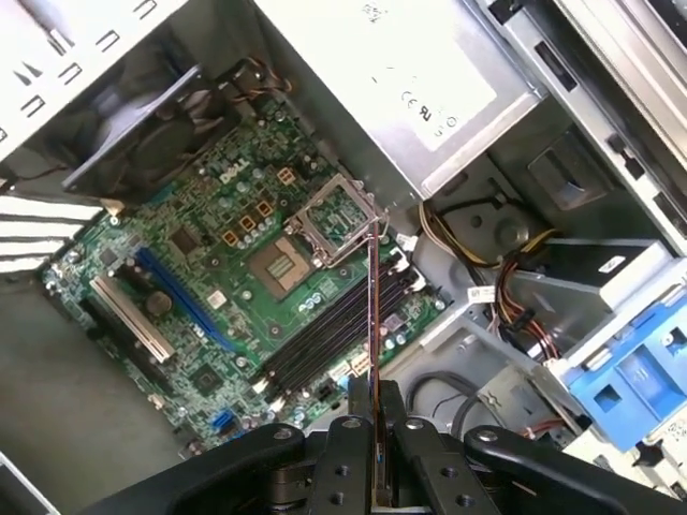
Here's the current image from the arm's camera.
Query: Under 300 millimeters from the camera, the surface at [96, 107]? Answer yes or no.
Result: yes
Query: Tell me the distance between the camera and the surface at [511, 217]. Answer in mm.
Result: 365
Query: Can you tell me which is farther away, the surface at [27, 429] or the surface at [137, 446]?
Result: surface at [137, 446]
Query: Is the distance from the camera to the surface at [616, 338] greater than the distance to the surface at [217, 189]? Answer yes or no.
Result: no
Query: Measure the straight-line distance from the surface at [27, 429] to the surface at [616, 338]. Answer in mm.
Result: 337
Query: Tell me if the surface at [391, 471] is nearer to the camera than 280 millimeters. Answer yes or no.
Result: yes
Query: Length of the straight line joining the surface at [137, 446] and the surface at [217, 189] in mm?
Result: 207
